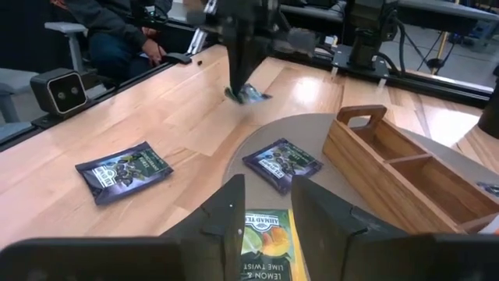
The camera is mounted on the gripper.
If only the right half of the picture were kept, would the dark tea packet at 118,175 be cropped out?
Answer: yes
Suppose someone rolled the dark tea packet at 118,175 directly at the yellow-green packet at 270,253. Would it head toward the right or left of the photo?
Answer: right
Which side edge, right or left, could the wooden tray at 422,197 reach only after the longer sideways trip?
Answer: left
